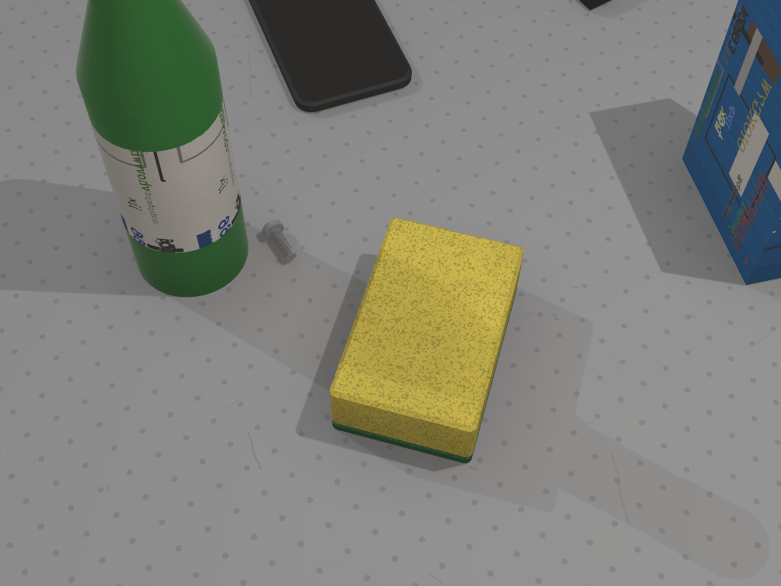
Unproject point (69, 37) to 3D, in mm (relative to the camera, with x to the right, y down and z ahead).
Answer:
(-197, -157, 673)

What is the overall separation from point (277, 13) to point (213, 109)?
218mm

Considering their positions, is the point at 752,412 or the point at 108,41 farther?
the point at 752,412

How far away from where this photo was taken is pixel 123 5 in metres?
0.423

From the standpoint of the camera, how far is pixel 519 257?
1.776 ft

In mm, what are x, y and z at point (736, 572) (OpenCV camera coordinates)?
(155, 125, 491)

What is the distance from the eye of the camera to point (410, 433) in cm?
50.8

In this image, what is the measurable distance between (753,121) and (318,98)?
244 mm

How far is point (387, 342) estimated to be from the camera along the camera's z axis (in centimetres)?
51.3

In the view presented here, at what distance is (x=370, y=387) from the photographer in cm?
50.0

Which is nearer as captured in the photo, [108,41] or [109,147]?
[108,41]

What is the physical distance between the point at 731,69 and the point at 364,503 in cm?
28.0

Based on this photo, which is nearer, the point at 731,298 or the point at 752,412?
the point at 752,412

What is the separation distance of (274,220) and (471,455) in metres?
0.167

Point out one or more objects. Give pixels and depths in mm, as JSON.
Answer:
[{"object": "bolt", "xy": [278, 238], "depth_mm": 581}]

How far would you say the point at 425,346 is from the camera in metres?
0.512

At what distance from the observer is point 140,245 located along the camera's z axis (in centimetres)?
54.1

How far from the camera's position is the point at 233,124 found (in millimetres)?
635
